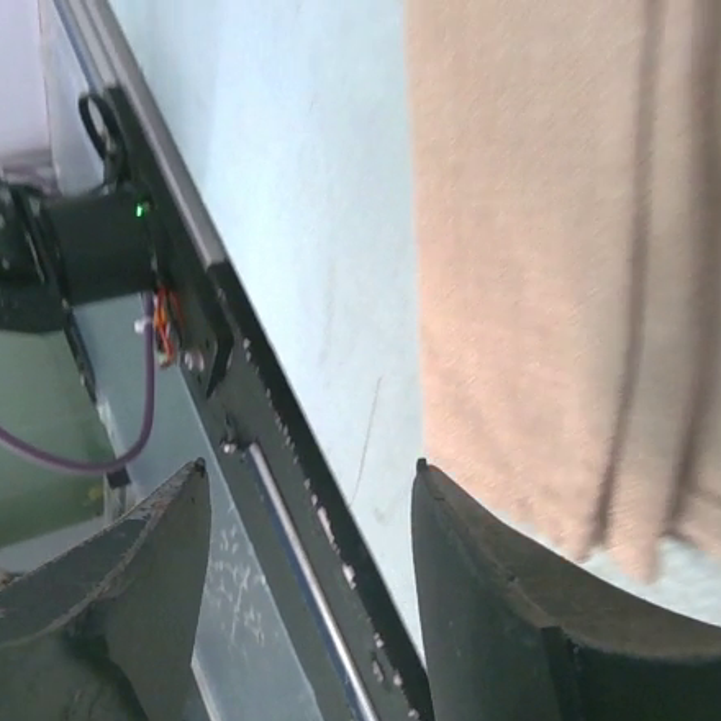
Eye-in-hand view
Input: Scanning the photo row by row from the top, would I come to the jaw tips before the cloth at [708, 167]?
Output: no
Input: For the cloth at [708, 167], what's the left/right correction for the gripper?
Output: right by 7.0 centimeters
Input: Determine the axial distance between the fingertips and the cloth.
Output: 2.7 centimeters
